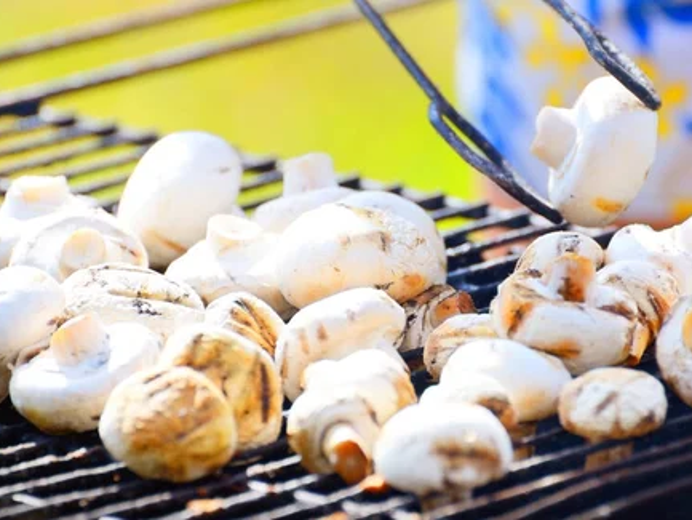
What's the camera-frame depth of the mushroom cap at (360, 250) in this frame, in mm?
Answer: 733
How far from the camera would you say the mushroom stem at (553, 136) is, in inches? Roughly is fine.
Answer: 30
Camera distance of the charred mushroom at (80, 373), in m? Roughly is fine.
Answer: 0.69
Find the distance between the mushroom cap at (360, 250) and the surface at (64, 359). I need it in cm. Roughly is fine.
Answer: 10
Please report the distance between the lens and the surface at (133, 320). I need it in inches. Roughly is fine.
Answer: 28
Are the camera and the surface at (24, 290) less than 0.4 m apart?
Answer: No
